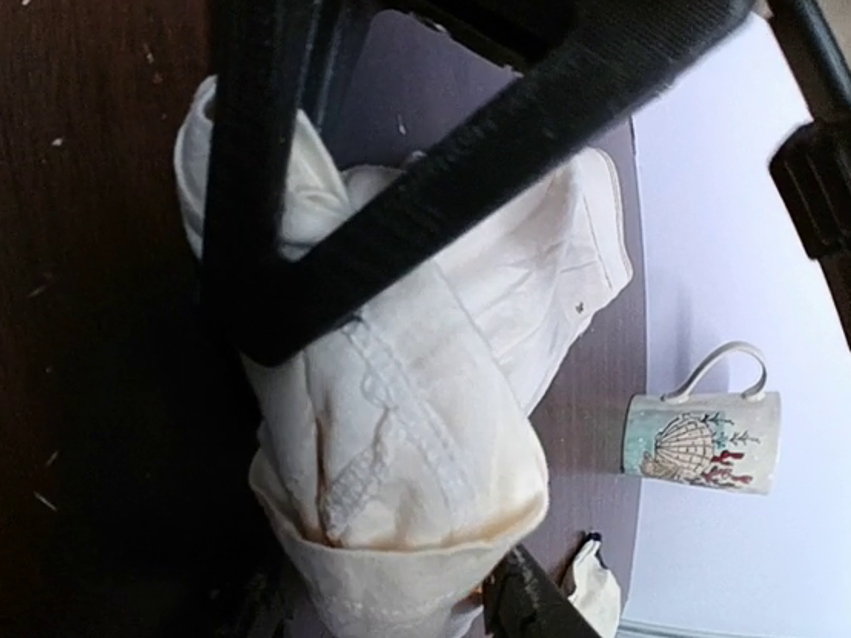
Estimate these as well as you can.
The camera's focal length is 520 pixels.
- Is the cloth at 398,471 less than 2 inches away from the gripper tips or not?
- Yes.
